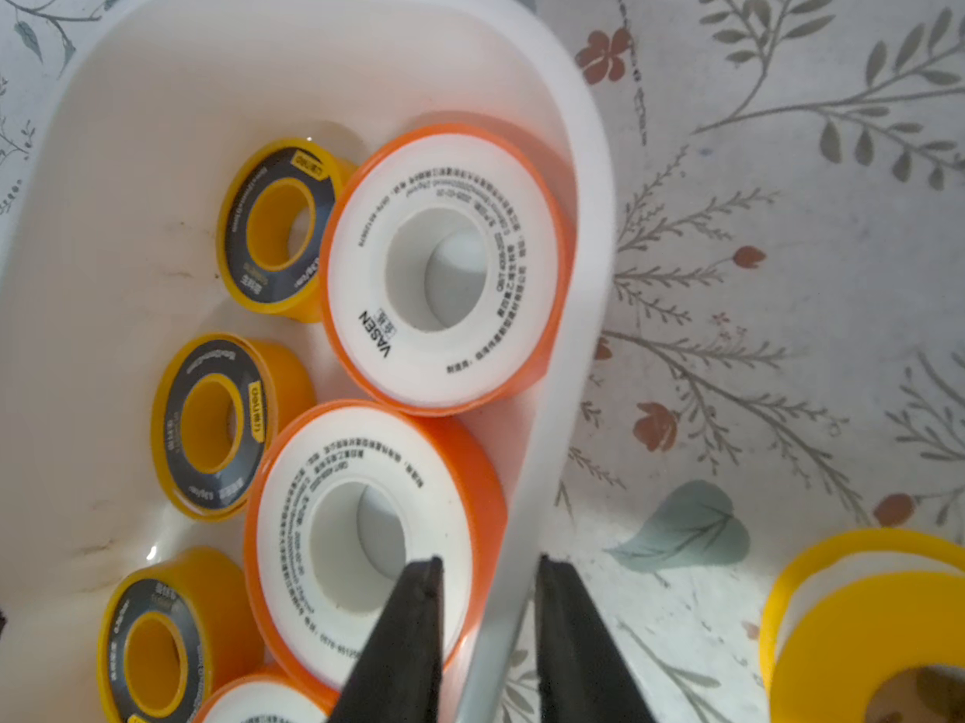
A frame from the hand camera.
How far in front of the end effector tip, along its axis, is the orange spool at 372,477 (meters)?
0.042 m

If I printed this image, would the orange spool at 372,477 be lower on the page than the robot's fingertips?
no

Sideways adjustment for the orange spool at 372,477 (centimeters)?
left by 3.1 cm

